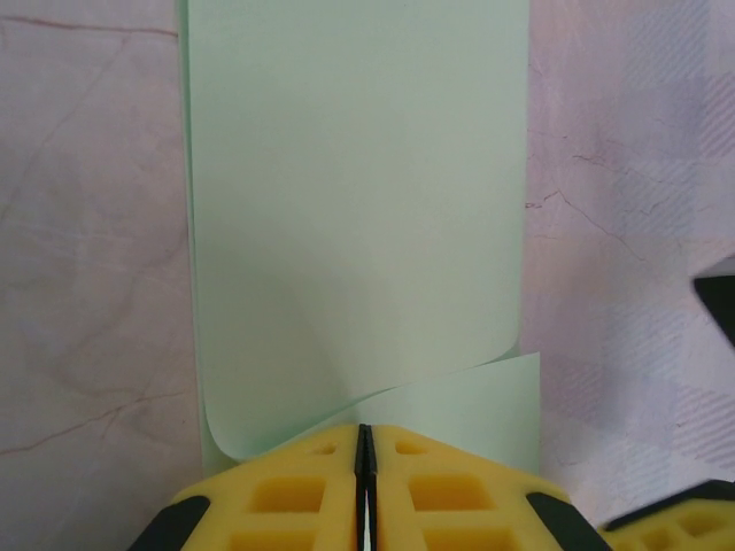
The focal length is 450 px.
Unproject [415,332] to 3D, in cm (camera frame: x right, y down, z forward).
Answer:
(1.3, 1.3, 10.6)

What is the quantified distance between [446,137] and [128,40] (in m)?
0.070

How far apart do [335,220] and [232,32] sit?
0.119 ft

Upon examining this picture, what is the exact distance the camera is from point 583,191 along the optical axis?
0.159 meters

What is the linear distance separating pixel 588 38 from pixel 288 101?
12.6cm

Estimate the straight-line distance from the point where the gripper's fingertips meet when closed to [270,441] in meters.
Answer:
0.021

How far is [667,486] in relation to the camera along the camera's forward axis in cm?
26.5

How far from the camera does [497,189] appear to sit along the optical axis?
12.4 cm

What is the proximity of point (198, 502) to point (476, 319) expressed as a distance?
83mm

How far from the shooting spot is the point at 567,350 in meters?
0.161

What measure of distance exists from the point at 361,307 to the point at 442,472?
37 mm

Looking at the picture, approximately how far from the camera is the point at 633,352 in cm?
20.7

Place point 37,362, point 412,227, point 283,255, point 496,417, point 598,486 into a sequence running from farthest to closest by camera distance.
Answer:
point 598,486 → point 496,417 → point 412,227 → point 283,255 → point 37,362

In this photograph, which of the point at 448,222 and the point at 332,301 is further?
the point at 448,222

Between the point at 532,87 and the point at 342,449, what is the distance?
0.114 meters

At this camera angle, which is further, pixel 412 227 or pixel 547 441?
pixel 547 441

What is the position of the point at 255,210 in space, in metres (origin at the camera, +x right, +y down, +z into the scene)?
(-0.018, -0.011, 0.077)

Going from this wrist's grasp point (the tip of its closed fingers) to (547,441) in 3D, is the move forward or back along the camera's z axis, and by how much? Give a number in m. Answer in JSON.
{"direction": "forward", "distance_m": 0.064}

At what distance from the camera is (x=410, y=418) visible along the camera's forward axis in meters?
0.108

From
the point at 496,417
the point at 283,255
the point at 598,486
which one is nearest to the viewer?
the point at 283,255

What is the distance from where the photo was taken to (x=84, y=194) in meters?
0.060

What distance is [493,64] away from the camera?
0.117 meters

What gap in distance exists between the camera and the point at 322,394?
3.53 inches

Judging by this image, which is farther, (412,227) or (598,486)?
(598,486)

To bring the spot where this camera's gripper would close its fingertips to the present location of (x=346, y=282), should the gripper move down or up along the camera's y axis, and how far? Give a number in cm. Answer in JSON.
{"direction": "up", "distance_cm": 3.4}

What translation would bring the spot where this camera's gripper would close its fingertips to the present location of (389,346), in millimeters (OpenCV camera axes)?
(6, -20, 8)

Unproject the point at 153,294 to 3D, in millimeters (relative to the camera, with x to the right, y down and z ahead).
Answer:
(-31, 3, 67)
